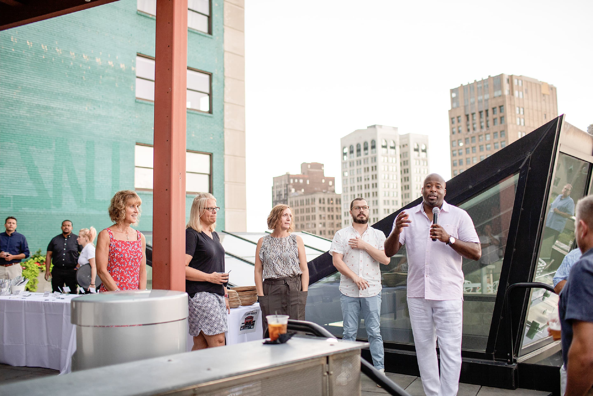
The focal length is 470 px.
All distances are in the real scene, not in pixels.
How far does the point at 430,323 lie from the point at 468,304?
1298mm

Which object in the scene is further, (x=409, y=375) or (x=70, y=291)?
(x=70, y=291)

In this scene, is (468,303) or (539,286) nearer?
(539,286)

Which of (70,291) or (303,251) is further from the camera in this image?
(70,291)

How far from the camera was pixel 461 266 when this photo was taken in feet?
14.2

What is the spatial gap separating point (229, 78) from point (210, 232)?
45.4 feet

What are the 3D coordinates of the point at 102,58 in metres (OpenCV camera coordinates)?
(-5.78, -4.14, 14.00)

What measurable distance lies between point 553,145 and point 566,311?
3.30 meters

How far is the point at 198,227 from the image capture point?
4.41 metres

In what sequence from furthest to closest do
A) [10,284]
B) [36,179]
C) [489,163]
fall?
[36,179] > [10,284] > [489,163]

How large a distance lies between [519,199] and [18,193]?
39.2 feet

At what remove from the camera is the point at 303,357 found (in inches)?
80.2

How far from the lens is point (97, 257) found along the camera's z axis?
4039 millimetres

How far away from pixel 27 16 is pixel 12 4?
204 mm

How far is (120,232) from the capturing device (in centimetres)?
426

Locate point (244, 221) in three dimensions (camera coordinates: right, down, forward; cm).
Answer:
(-193, 86, 1741)

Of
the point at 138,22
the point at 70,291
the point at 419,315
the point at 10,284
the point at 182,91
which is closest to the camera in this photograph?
the point at 182,91

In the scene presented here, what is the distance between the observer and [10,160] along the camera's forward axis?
39.7ft

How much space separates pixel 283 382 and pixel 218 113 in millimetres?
15579

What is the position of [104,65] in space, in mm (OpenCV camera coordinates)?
(-5723, -3945, 14031)

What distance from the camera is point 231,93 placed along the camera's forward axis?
687 inches

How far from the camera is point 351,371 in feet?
7.53

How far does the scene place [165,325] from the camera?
7.63 ft
